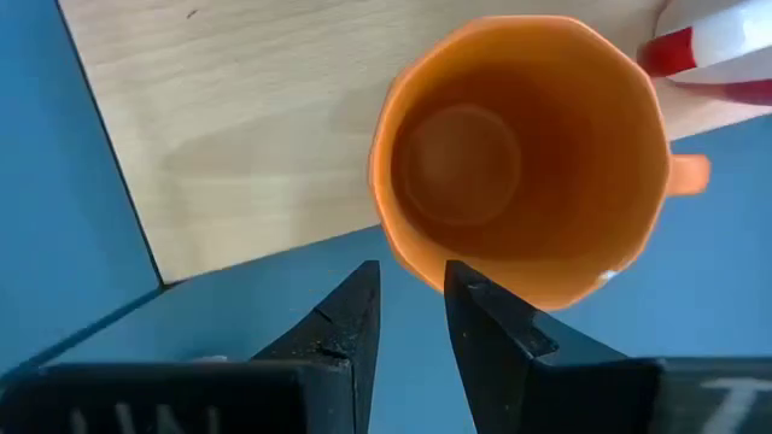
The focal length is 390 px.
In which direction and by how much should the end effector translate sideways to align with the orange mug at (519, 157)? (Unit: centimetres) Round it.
The TCP must translate sideways to align with the orange mug at (519, 157), by 6 cm right.

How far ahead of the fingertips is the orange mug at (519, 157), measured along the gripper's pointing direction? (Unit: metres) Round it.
Along where the gripper points, the separation between its tips and the orange mug at (519, 157) is 0.11 m.

